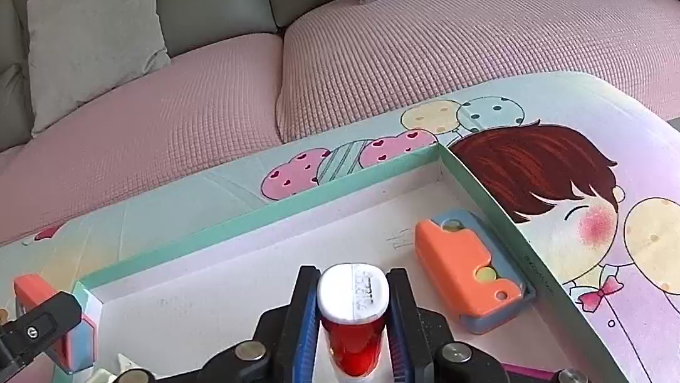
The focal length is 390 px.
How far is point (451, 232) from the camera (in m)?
0.201
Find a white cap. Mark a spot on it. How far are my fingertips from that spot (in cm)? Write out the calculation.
Where the fingertips would meet: at (351, 284), depth ~ 12.9 cm
White cap: at (353, 293), depth ~ 10.1 cm
Forward = object depth - fingertip depth = 10.1 - 12.9 = -2.8 cm
Right of the fingertips ~ 0.0 cm
Down from the fingertips ~ -0.5 cm
Straight-line distance = sqrt(forward**2 + right**2 + down**2) = sqrt((-2.8)**2 + 0.0**2 + (-0.5)**2) = 2.8 cm
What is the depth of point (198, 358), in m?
0.198
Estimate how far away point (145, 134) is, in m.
0.486
